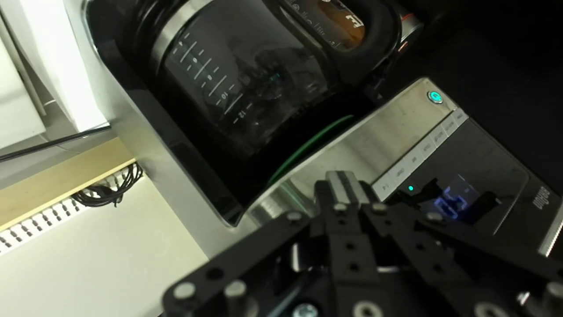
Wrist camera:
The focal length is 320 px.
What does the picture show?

A tilted close-up of a black and silver coffee maker with a glass carafe and a lit control panel, with a dark gripper at the bottom edge.

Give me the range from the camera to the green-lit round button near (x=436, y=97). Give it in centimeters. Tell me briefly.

Depth: 23.8 cm.

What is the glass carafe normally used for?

Holding and pouring coffee

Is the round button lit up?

Yes, it's lit.

